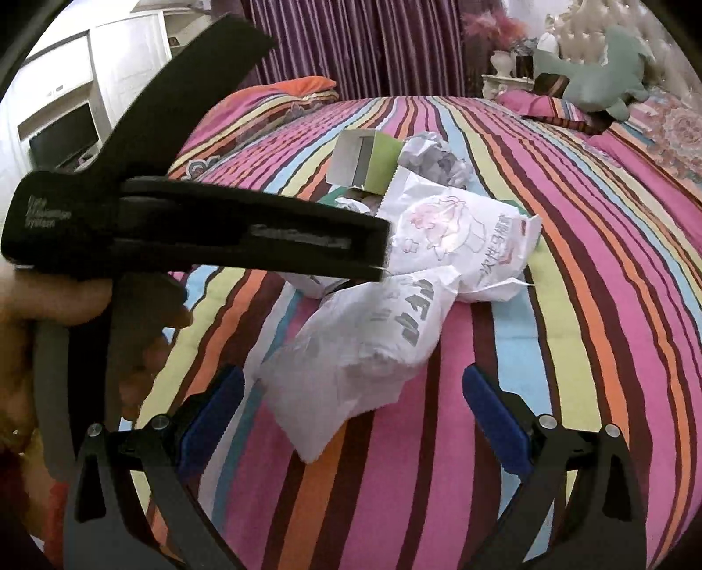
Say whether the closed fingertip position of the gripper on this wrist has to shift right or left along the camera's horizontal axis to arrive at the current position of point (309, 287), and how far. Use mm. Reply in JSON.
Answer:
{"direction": "left", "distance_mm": 32}

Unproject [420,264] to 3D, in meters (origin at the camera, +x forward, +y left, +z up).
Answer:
(0.157, -0.040, 0.016)

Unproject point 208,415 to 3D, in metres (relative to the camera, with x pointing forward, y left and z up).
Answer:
(0.073, 0.049, -0.042)

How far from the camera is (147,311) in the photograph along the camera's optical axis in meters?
0.080

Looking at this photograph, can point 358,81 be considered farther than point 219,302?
Yes

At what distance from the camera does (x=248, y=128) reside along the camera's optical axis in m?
0.648

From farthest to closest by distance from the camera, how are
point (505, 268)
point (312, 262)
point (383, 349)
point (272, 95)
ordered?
point (272, 95) → point (505, 268) → point (383, 349) → point (312, 262)

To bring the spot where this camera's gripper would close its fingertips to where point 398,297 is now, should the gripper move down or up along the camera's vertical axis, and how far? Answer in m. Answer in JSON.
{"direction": "up", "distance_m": 0.034}

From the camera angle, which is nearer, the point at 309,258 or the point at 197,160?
the point at 309,258

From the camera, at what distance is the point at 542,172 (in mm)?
304

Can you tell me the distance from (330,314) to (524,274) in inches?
6.00

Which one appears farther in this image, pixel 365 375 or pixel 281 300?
pixel 281 300

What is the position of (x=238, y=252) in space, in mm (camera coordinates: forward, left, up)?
(62, 29, 10)

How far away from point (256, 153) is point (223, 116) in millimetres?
277

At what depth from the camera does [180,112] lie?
0.176 feet

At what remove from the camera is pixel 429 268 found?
0.507ft

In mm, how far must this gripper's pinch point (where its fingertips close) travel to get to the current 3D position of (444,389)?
50

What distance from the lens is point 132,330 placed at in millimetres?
74

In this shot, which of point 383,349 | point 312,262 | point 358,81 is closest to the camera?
point 312,262

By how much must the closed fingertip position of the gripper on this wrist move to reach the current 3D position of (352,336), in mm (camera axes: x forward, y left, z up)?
(-20, 2, 18)

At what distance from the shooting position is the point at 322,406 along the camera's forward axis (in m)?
0.103

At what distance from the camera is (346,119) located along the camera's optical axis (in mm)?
678

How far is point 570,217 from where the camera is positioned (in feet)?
0.717

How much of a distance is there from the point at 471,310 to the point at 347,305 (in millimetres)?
91

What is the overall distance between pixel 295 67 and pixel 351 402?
2.967 m

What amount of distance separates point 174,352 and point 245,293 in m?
0.080

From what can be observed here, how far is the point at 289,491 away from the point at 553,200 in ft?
1.223
